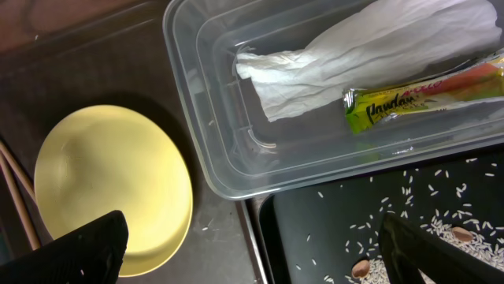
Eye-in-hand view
Question: gripper cam: up or down to line up with the white napkin @ [405, 35]?
Answer: up

Question: Which way to the black tray @ [298, 214] from the tool tip, left or right?
Answer: right

Question: What lateral offset separates the white napkin @ [405, 35] from the gripper's fingertips, in millimeters?
Answer: 128 to the right

Question: Is the white napkin @ [405, 35] beyond where the jaws end up after a 400 mm advance along their pointing direction? Answer yes or no.
Answer: No

